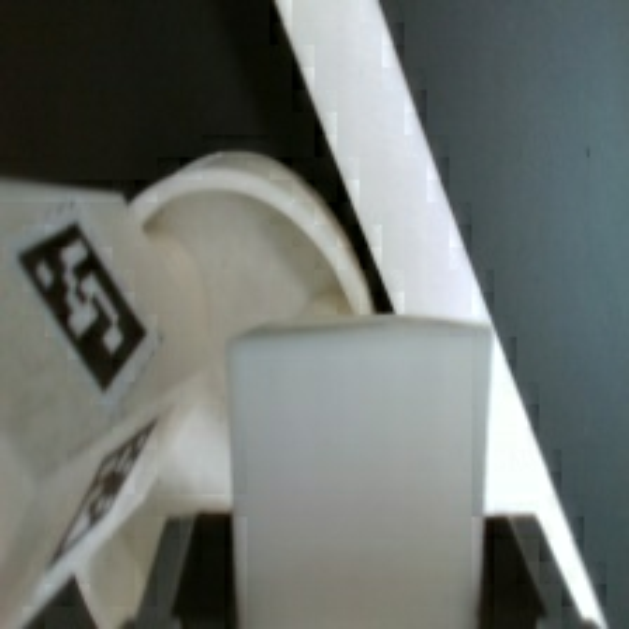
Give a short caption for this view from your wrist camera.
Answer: White parts near a white strip
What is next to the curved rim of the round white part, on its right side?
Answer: A long, diagonal white strip is next to the rim on its right.
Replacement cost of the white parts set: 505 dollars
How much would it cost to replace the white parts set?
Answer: Replacing the white parts set would cost 505 dollars.
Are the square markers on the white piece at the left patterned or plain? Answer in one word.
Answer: Patterned
I need the actual distance from the spot at pixel <537, 63> to the held leg located at <360, 464>, not the on-screen one. Answer in mm.
Answer: Somewhere around 111 mm.
